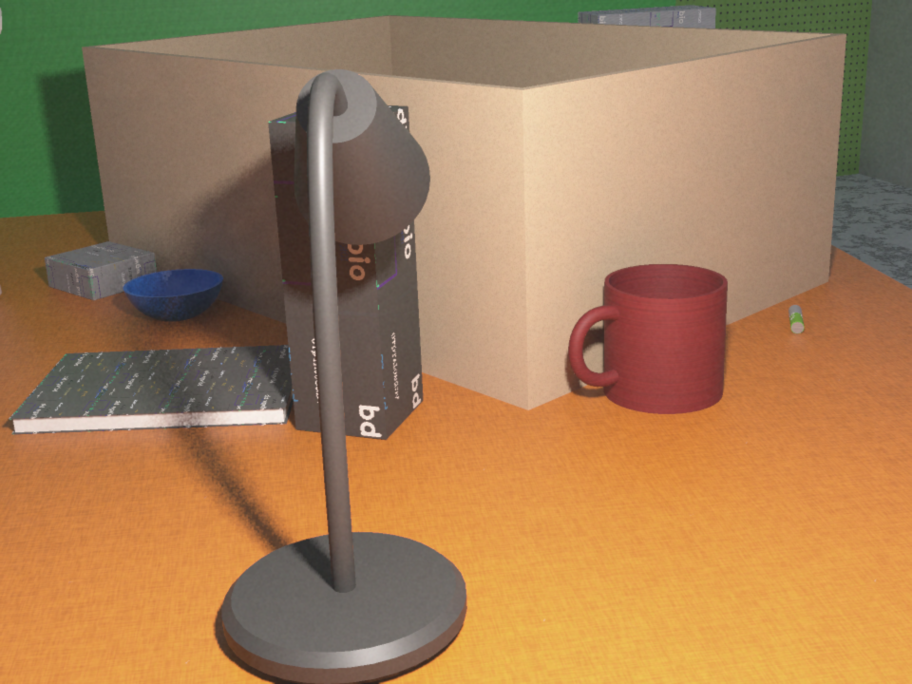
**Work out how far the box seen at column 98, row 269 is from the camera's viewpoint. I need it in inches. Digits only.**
43.2

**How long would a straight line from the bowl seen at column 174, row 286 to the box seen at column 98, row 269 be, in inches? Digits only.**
3.2

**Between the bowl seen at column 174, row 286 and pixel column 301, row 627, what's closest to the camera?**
pixel column 301, row 627

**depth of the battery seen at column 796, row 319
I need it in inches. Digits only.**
37.1

